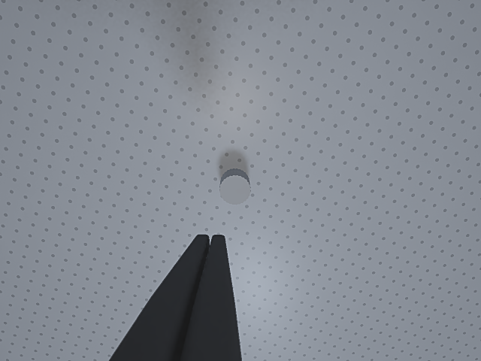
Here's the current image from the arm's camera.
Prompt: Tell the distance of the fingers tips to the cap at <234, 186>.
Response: Around 6.0 centimeters to the cap at <234, 186>.

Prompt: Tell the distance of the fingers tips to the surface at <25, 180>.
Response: Around 13.8 centimeters to the surface at <25, 180>.

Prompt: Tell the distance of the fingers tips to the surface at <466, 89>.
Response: Around 17.0 centimeters to the surface at <466, 89>.

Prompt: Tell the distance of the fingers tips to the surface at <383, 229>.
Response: Around 13.3 centimeters to the surface at <383, 229>.

